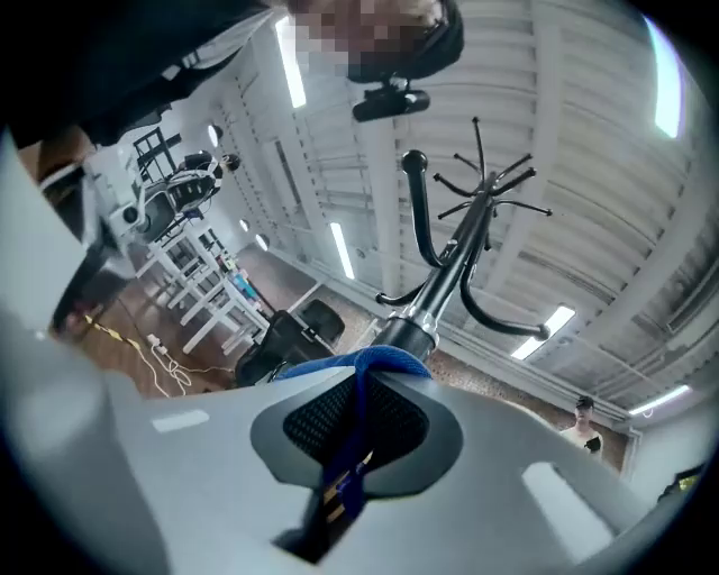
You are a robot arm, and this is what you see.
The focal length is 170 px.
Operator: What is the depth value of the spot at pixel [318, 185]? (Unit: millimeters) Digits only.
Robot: 2831
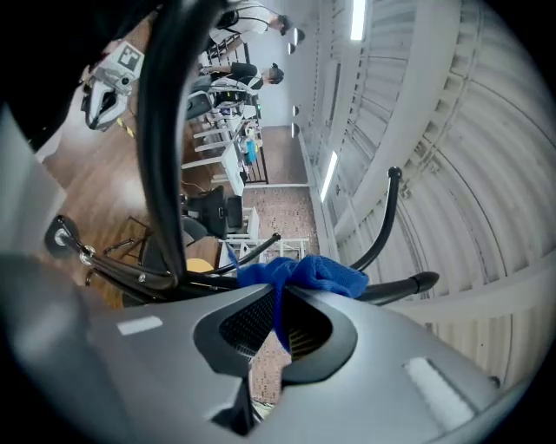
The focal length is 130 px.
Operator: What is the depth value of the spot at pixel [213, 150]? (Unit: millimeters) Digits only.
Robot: 2456
